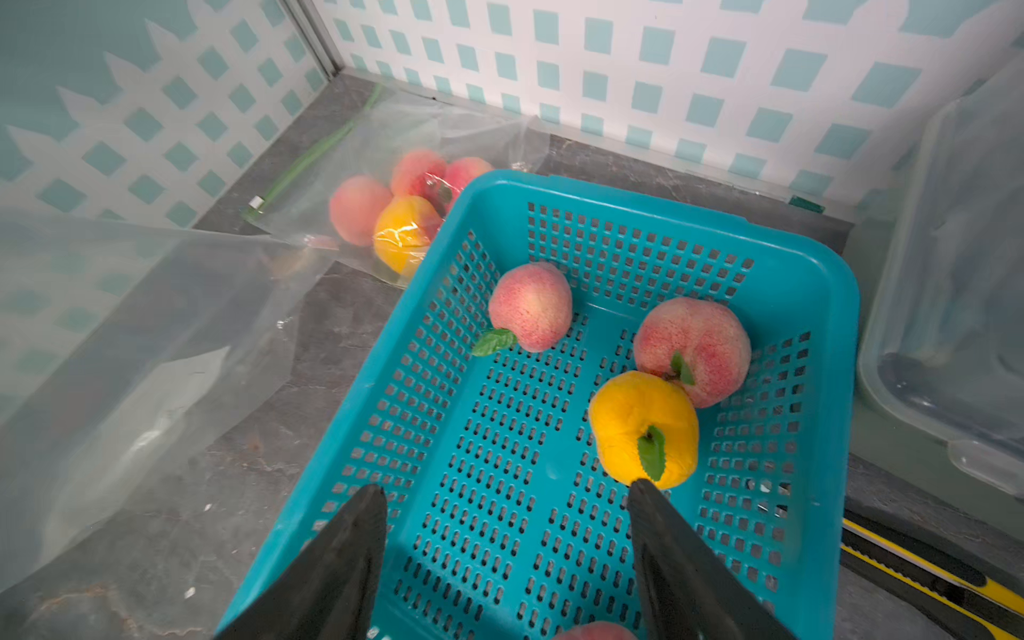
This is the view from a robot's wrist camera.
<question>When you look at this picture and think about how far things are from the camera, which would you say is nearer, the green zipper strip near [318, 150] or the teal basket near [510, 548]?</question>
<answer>The teal basket.</answer>
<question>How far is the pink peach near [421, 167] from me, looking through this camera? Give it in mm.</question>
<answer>Approx. 380 mm.</answer>
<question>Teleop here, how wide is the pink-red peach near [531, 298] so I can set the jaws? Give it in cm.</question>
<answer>Approx. 6.8 cm.</answer>
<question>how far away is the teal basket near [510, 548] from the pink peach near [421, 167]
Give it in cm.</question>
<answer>Approx. 34.1 cm.</answer>
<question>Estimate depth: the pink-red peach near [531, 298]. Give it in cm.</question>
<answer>Approx. 28.2 cm.</answer>
